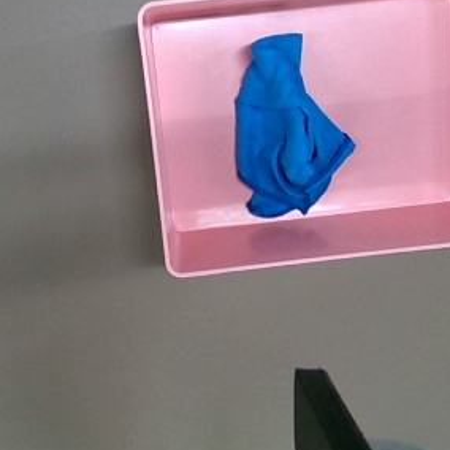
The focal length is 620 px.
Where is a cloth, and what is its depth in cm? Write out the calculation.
Position in the image: (287, 127)
Edge pixels: (292, 33), (296, 211)
Span in pixels = √((296 − 292)² + (211 − 33)²) = 178 px
True span ≈ 17.5 cm
Depth = focal length × true span ÷ span in pixels = 620 × 17.5 ÷ 178 = 61.0 cm
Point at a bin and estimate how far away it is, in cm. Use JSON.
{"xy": [176, 173], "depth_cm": 63.5}
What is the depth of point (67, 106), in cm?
61.8
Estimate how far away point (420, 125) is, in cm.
62.6
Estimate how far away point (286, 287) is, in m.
0.657
